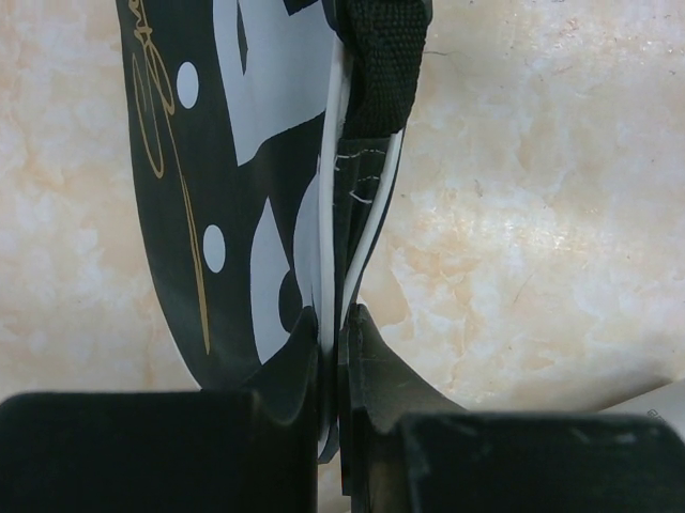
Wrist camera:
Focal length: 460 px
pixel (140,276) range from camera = 31 cm
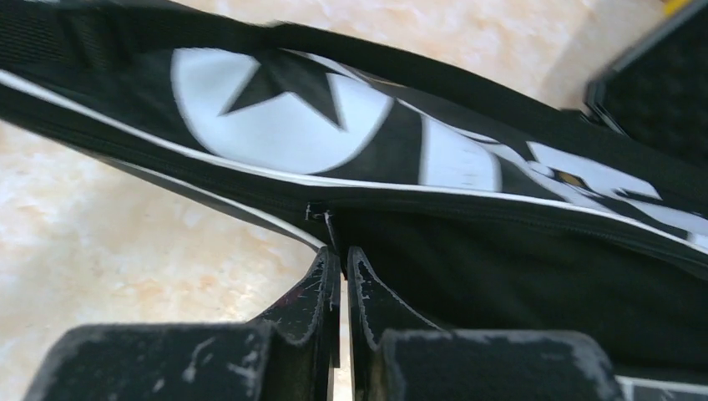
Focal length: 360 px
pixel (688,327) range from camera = 25 cm
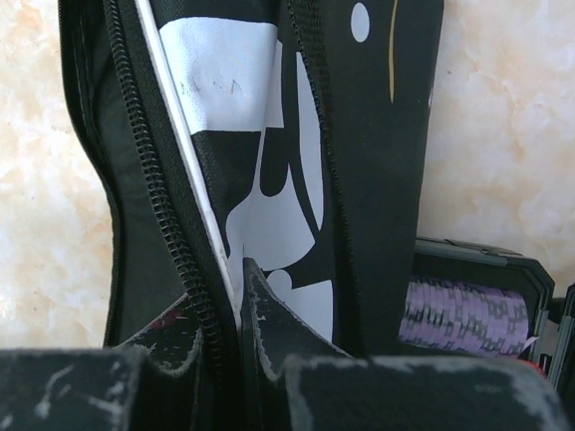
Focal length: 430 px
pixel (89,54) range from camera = 28 cm
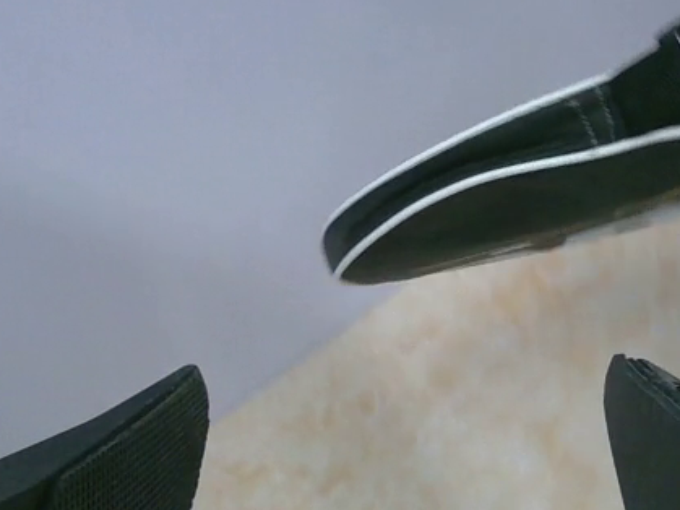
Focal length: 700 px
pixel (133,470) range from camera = 11 cm
